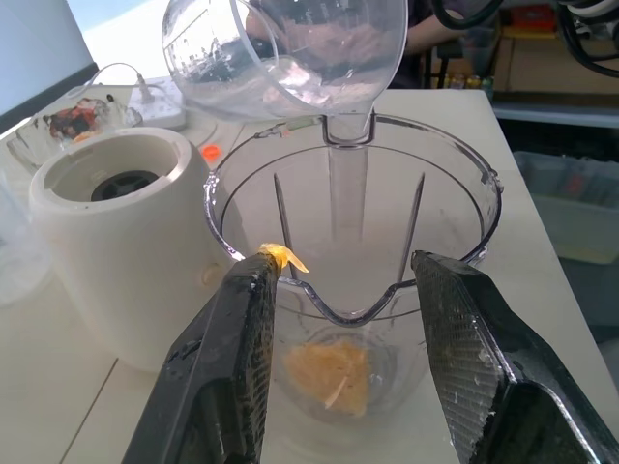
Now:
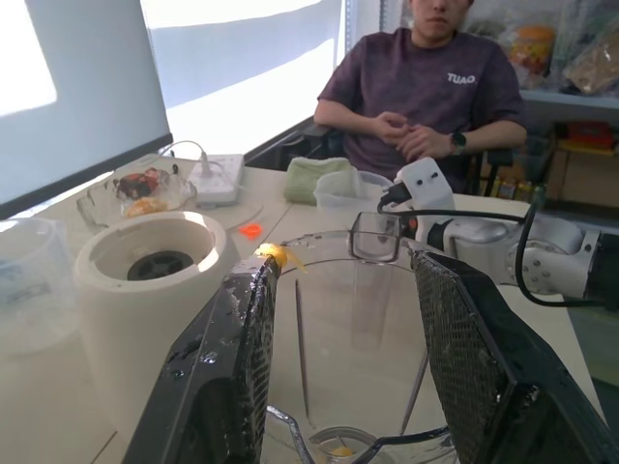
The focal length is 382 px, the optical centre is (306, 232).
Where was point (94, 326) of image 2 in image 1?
[69, 255]
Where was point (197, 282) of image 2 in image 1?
[170, 193]
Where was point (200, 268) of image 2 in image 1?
[170, 177]
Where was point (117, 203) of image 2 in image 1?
[54, 143]
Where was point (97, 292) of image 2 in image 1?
[63, 218]
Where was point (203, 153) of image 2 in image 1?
[139, 76]
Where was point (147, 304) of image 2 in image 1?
[121, 222]
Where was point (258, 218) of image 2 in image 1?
[213, 139]
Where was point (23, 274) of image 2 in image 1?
out of view
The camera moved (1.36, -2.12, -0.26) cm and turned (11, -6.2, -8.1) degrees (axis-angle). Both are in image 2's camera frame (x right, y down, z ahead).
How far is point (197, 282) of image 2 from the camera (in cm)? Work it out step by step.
Same point in image 1: (170, 193)
Lens distortion: small
With the camera's turn undone = (170, 193) rotated by (-11, 6.2, 8.1) degrees = (217, 251)
Parallax in y = 251 − 282 = -31 px
Pixels from centre = 251 − 232 = 19 px
Depth = (focal length × move down − pixels from centre × move ahead) ÷ parallax = (382 × (-2.12) − 19 × (-0.26)) ÷ (-31) = (-809.84 − (-4.94)) ÷ (-31) = -804.9 ÷ (-31) = 26.0 cm
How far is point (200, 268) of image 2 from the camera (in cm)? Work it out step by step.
Same point in image 1: (170, 177)
Lens distortion: small
With the camera's turn undone = (170, 177) rotated by (-11, 6.2, 8.1) degrees = (220, 236)
Parallax in y = 236 − 268 = -32 px
Pixels from centre = 236 − 232 = 4 px
Depth = (focal length × move down − pixels from centre × move ahead) ÷ parallax = (382 × (-2.12) − 4 × (-0.26)) ÷ (-32) = (-809.84 − (-1.04)) ÷ (-32) = -808.8 ÷ (-32) = 25.3 cm
